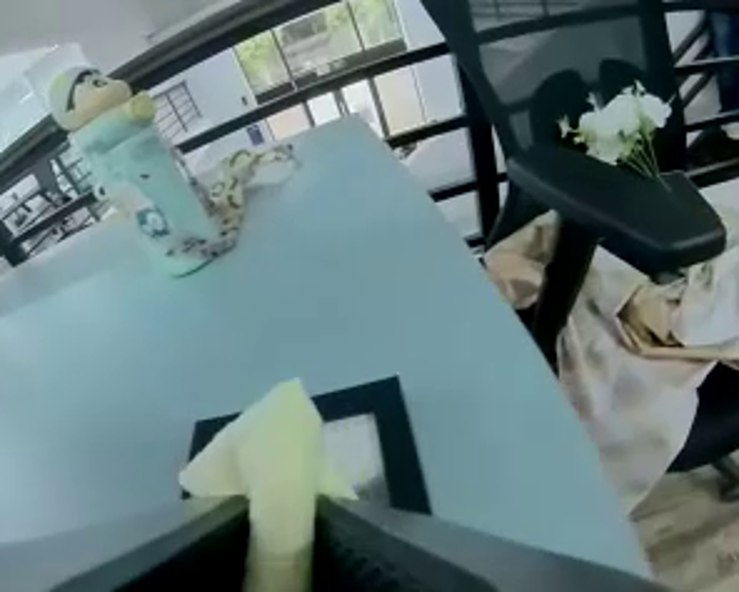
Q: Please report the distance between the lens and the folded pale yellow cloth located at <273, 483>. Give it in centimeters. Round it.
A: 9 cm
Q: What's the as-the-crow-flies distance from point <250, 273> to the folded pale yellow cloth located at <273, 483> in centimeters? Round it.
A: 25 cm
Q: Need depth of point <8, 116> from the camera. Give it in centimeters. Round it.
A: 320 cm
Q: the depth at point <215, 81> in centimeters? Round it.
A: 548 cm
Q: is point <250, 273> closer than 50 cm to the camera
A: yes
